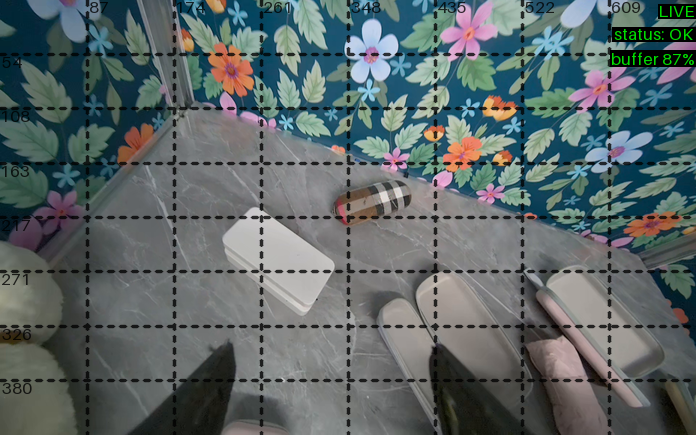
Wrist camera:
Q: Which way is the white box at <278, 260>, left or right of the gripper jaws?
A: left
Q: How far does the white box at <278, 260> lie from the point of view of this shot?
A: about 312 millimetres
